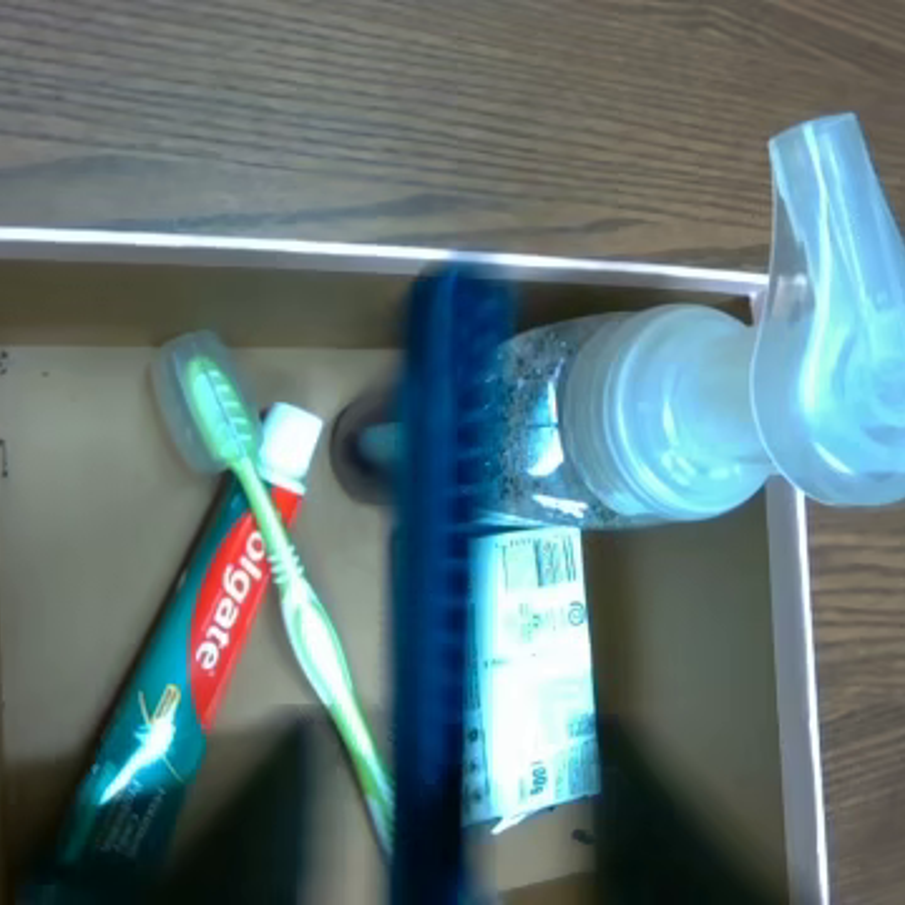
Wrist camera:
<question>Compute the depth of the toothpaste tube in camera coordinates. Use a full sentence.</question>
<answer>The depth of the toothpaste tube is 21.0 cm.</answer>
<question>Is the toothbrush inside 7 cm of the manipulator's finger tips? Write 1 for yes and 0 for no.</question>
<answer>0</answer>
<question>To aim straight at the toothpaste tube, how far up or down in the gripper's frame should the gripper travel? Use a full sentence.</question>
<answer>In the wrist view, the vertical jog that puts the tool tip in line with the toothpaste tube is 10.6 cm down.</answer>
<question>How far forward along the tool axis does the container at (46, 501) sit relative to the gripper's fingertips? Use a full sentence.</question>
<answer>The gripper's remaining advance to be level with the container at (46, 501) is 12.4 cm.</answer>
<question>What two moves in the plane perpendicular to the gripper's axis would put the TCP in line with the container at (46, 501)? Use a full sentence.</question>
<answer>To line the gripper up with the container at (46, 501) in its own frame, it should move 11.3 cm left and 3.8 cm down.</answer>
